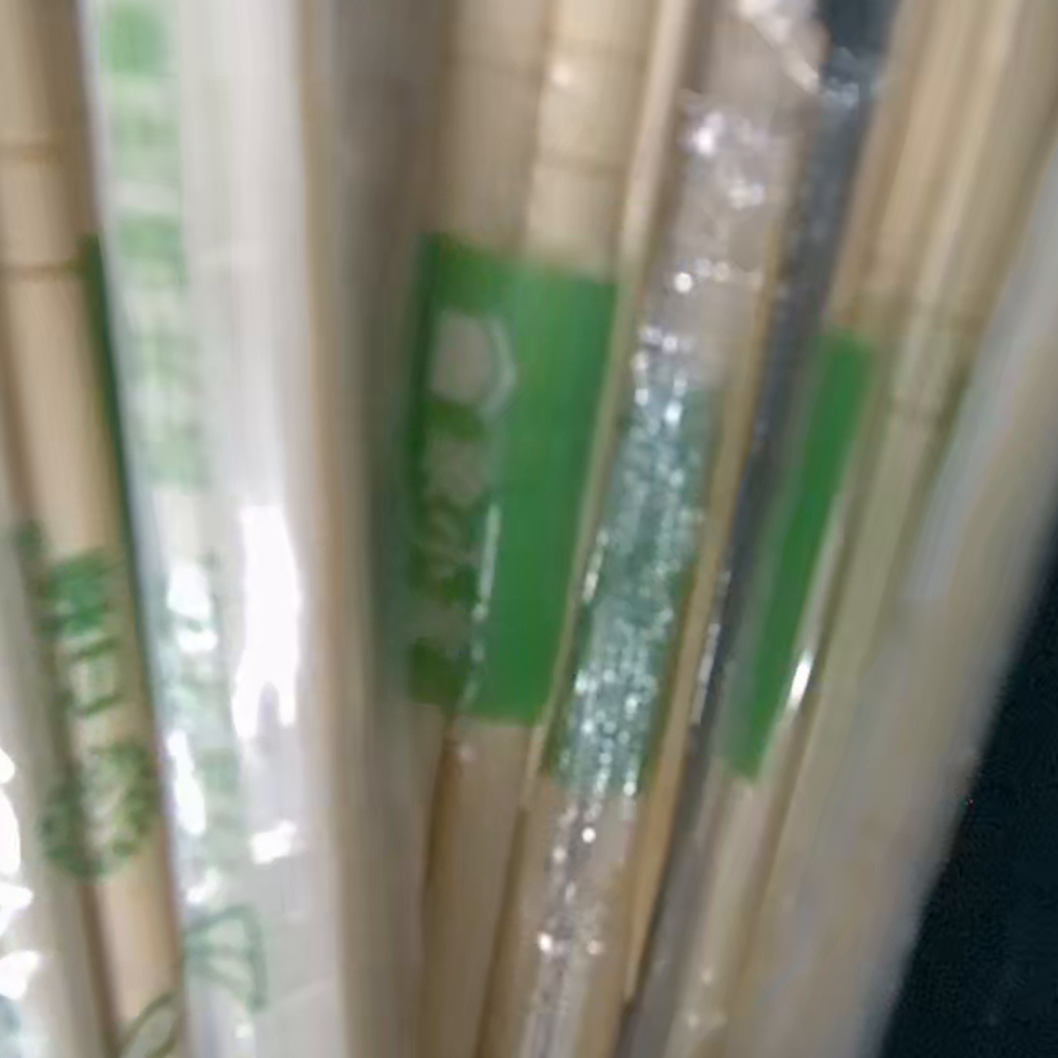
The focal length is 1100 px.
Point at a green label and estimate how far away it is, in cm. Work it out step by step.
Location: (510, 320)
Opposite edges: (461, 710), (521, 262)
Apparent span = √((521 - 461)² + (710 - 262)²) = 452 px
True span ≈ 2.6 cm
Distance = focal length × true span / apparent span = 1100 × 2.6 / 452 = 6.3 cm
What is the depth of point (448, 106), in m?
0.058
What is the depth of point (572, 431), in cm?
6.4
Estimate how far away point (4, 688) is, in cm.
6.3
